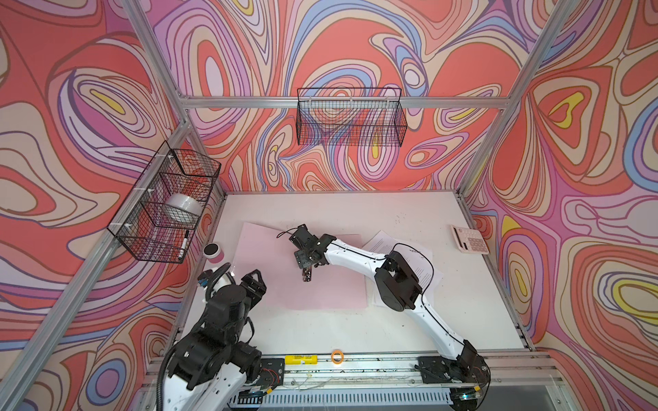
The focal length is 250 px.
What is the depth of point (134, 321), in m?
0.71
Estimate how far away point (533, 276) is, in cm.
82.8
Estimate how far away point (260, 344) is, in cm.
86.3
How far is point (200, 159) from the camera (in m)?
0.85
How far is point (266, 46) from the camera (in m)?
0.81
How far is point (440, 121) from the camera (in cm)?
101.8
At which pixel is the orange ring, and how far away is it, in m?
(339, 352), 0.778 m
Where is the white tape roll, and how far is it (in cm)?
(183, 202), 73.4 cm
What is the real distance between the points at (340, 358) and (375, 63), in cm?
97.5
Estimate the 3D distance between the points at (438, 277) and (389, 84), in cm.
73.7
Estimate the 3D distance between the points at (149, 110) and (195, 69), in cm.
21.0
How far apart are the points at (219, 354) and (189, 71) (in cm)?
88.5
